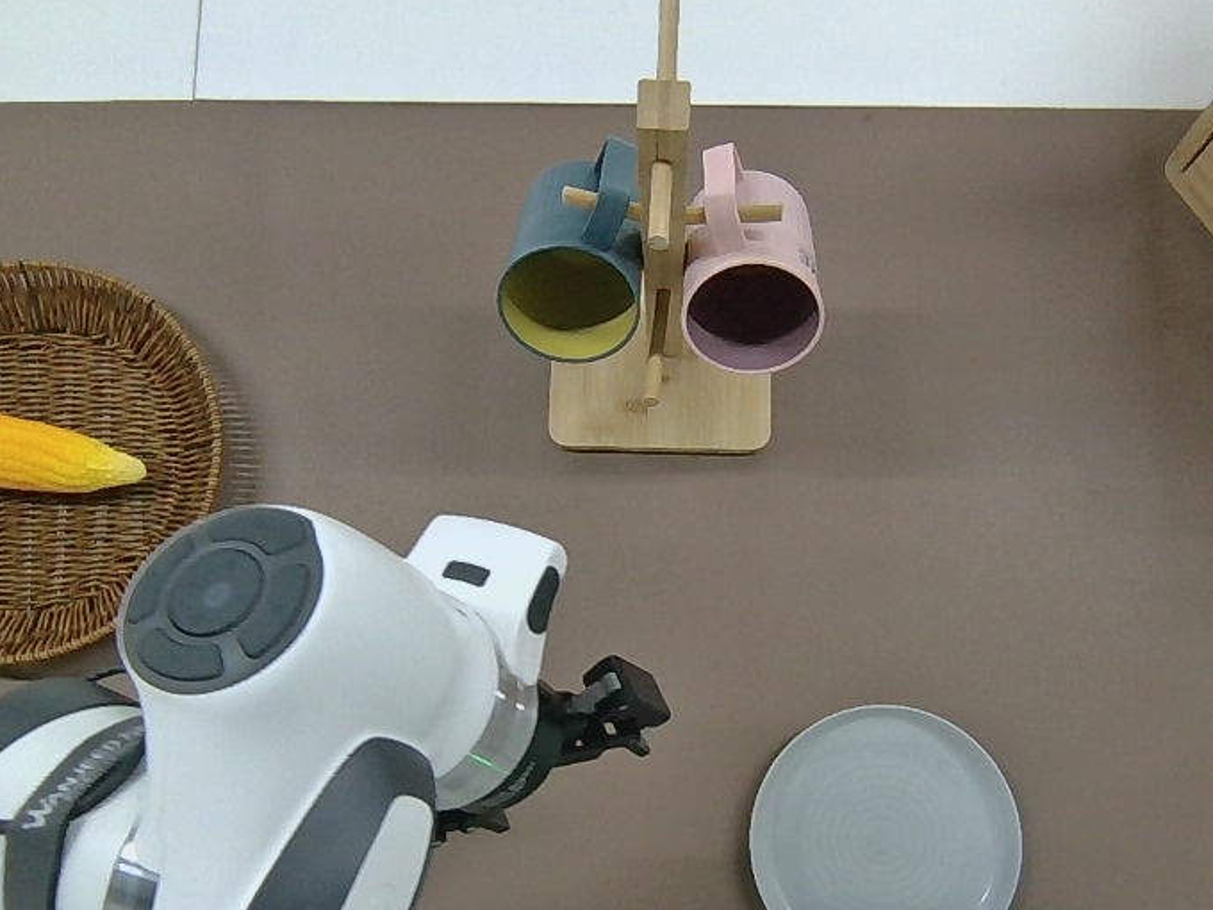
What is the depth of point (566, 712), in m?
0.607
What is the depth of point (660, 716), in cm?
65.5
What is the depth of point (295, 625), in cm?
38.5
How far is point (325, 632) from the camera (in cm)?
39.4
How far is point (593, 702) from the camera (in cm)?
61.6
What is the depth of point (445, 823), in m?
0.664
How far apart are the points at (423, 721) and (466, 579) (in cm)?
9.9
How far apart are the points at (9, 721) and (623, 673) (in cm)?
27.7
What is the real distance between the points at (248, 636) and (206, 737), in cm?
3.5
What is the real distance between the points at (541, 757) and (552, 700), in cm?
3.1
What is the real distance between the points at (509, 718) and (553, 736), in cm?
6.8
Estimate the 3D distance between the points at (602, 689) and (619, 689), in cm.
1.0
